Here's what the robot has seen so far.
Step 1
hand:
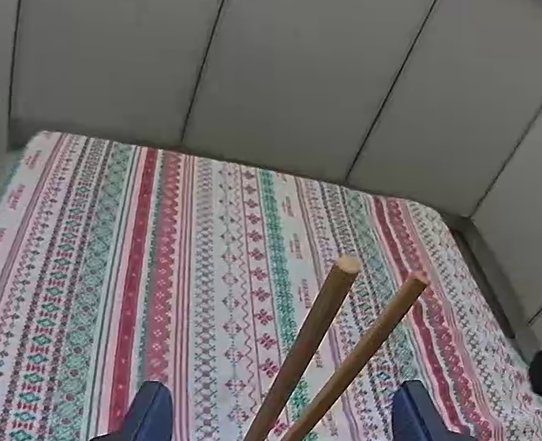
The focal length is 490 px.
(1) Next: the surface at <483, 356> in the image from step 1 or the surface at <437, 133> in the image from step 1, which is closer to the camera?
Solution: surface at <483, 356> in the image from step 1
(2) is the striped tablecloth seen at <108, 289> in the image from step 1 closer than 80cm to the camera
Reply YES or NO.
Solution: YES
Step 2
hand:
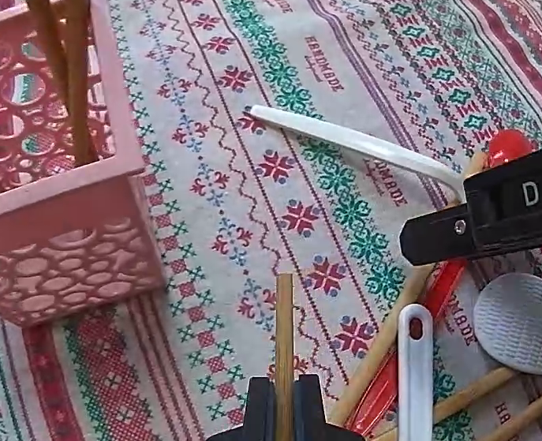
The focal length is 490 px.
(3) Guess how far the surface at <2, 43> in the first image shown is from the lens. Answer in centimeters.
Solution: 78.9
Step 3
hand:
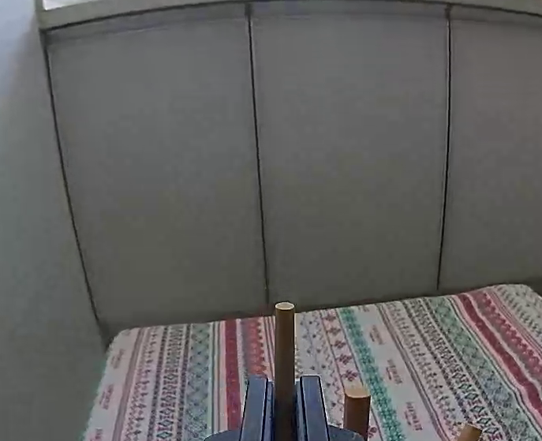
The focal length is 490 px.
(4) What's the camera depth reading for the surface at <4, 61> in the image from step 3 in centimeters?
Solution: 67.3
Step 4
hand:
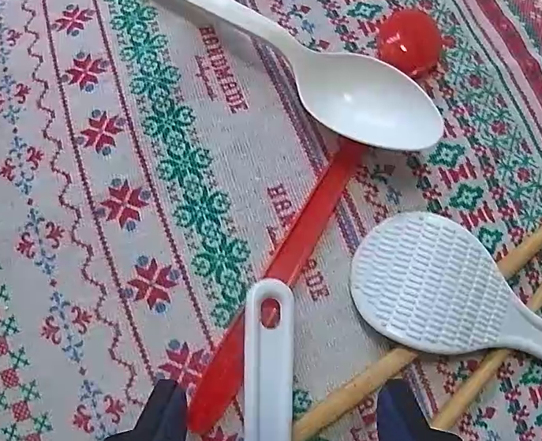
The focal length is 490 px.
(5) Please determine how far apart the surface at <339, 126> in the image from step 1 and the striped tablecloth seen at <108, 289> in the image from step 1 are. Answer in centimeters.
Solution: 77.9
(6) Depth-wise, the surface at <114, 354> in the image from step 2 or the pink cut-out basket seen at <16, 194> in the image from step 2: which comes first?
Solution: pink cut-out basket seen at <16, 194> in the image from step 2
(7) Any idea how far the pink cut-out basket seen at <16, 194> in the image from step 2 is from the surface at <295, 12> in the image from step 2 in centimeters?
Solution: 22.8
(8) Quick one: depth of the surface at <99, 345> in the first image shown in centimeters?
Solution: 36.7
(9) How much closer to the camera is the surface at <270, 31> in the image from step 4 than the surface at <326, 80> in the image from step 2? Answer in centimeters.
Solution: 8.9
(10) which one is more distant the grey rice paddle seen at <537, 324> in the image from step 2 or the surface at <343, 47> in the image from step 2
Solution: surface at <343, 47> in the image from step 2
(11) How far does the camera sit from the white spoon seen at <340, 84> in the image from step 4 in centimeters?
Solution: 16.8
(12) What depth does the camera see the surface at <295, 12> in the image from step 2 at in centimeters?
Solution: 28.2
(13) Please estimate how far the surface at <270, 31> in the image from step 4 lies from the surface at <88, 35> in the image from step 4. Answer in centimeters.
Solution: 7.4
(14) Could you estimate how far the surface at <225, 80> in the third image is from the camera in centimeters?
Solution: 90.4
